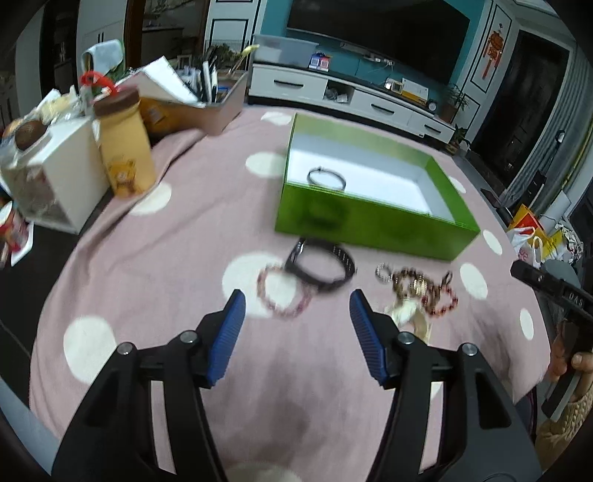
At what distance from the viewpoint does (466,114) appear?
182.4cm

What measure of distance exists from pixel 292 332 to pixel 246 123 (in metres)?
0.420

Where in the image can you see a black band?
[320, 265]

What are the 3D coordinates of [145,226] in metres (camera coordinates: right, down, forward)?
(-0.177, -0.010, 0.225)

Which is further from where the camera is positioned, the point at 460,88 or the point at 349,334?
the point at 460,88

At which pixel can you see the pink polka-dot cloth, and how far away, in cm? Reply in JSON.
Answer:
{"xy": [193, 237], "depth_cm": 23.3}

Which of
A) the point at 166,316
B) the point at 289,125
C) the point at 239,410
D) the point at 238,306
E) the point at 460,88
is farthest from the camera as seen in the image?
the point at 460,88

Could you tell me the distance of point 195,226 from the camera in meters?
0.243

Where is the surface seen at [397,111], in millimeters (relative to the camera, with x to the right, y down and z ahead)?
(901, -1105, 1671)

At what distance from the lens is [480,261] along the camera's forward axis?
315 mm

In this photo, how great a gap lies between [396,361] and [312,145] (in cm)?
37.7

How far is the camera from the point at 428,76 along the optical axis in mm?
1559

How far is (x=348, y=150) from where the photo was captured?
384 mm

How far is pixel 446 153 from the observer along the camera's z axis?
6.802 feet

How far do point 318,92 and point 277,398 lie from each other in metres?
1.929

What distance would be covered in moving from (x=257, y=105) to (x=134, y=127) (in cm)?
173.3

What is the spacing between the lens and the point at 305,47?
1.286 m

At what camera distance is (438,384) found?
17.0cm

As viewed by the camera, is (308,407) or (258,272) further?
(258,272)
